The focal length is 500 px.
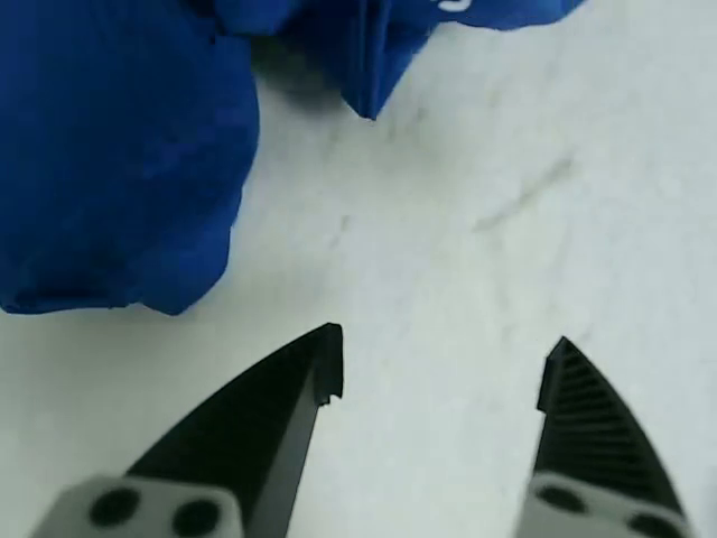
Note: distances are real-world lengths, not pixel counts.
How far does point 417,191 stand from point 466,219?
20 millimetres

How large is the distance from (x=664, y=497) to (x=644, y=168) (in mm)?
133

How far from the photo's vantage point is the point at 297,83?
0.550ft

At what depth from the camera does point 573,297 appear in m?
0.183

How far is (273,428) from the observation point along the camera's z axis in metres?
0.096

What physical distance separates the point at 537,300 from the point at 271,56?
4.88 inches

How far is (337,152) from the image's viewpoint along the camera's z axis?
172 mm

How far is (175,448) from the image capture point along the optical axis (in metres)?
0.088

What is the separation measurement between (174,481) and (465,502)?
5.56 inches

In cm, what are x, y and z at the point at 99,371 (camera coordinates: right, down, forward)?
(-9.6, 3.6, 17.9)

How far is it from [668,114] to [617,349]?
0.084m

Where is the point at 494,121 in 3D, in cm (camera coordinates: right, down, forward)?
(4.2, -5.0, 17.2)

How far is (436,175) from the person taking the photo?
0.571ft

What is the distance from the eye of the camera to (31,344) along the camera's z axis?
17.6 centimetres

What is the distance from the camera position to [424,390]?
0.607 feet

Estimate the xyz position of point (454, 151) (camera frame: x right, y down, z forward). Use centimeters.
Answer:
(2.9, -4.0, 17.3)

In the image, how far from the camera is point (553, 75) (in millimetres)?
171
